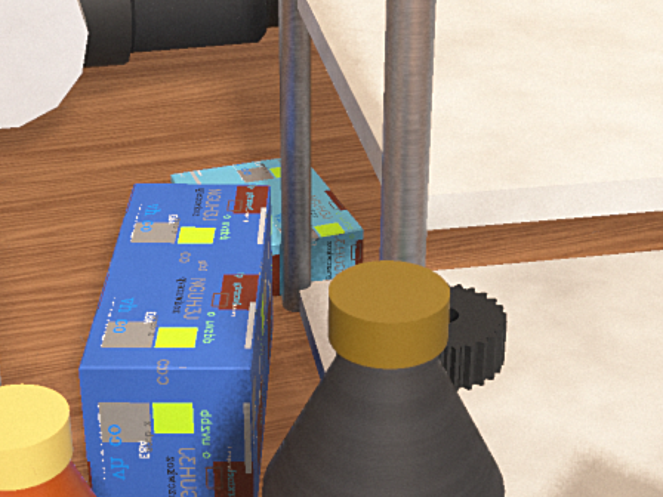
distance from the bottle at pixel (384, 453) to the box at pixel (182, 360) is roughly 20 centimeters
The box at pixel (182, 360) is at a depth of 54 centimeters.
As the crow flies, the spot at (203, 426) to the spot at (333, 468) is 20 centimeters.
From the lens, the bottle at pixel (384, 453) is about 35 centimeters away.
